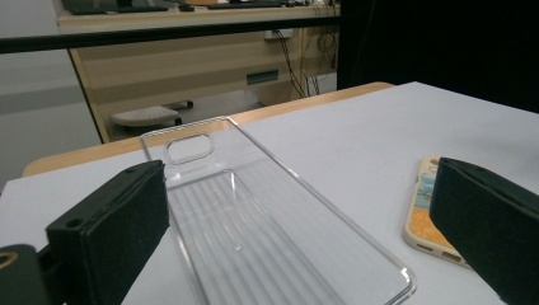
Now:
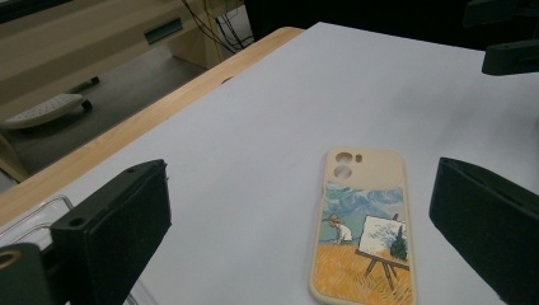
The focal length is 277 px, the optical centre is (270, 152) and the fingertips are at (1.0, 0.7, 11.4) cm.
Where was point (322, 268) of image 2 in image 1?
[417, 221]
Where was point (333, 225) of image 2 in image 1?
[428, 198]
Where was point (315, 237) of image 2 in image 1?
[411, 203]
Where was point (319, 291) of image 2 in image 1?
[415, 234]
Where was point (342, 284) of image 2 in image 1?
[436, 233]
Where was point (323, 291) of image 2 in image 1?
[418, 235]
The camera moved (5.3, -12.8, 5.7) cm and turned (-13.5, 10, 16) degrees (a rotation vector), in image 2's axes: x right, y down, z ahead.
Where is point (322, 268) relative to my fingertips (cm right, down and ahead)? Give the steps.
Match in image 1: (417, 221)
Lens distortion: small
Corrected for the turn = (417, 221) rotated by (13.5, -10, -16) degrees = (362, 120)
Parallax in y = 120 - 268 = -148 px
Pixels from centre = 120 - 152 = -32 px
Depth = (focal length · move down - pixels from centre · move ahead) / parallax = (277 · (-12.8) - (-32) · 5.7) / (-148) = (-3545.6 - (-182.4)) / (-148) = -3363.2 / (-148) = 22.7 cm
Right of the camera ≈ 4.3 cm
Down from the camera ≈ 9.7 cm
Offset = (right, down, depth) - fingertips = (4.3, 9.7, 22.7) - (1.0, 0.7, 11.4) = (3.3, 9.0, 11.3) cm
Between the fingers? no
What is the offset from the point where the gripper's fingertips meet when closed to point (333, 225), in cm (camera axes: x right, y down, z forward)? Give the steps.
Match in image 1: (428, 198)
Lens distortion: small
Corrected for the turn = (428, 198) rotated by (13.5, -10, -16) degrees = (367, 96)
Parallax in y = 96 - 225 = -129 px
Pixels from centre = 96 - 152 = -56 px
Depth = (focal length · move down - pixels from centre · move ahead) / parallax = (277 · (-12.8) - (-56) · 5.7) / (-129) = (-3545.6 - (-319.2)) / (-129) = -3226.4 / (-129) = 25.0 cm
Right of the camera = (x - centre x) · depth / focal length = (333 - 270) · 25.0 / 277 = 5.7 cm
Down from the camera = (y - centre y) · depth / focal length = (225 - 152) · 25.0 / 277 = 6.6 cm
Offset = (right, down, depth) - fingertips = (5.7, 6.6, 25.0) - (1.0, 0.7, 11.4) = (4.7, 5.9, 13.6) cm
Between the fingers? no
